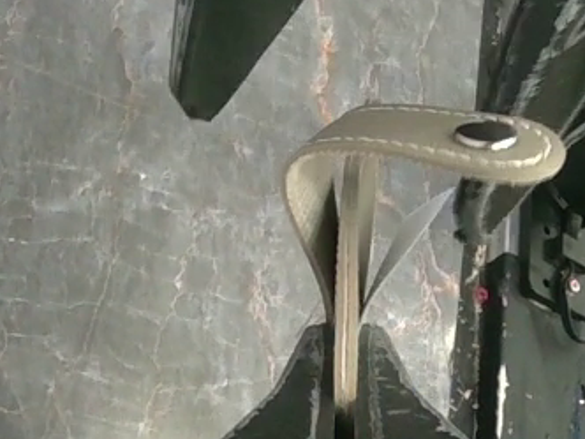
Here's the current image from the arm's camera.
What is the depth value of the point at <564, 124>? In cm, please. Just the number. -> 14
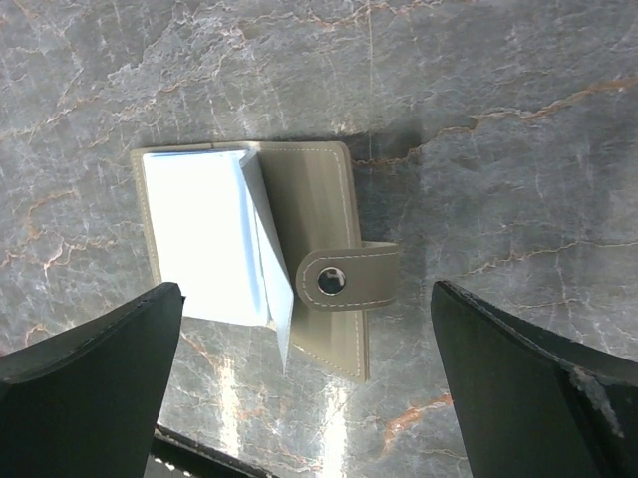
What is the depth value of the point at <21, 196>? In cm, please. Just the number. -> 32
